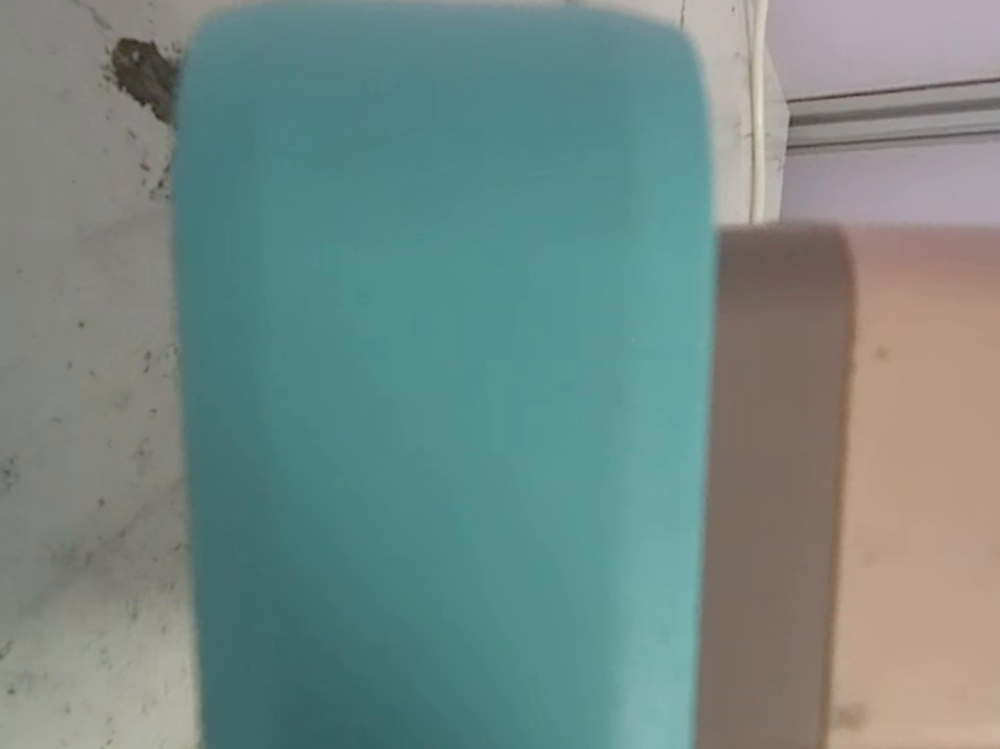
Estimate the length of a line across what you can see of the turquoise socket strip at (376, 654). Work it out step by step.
Real size ≈ 3.0 cm
Edges: (199, 654), (694, 654)
Size in pixels = 694 − 199 = 495 px
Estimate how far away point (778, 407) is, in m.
0.071
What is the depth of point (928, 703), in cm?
7.5
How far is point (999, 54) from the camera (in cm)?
68.5
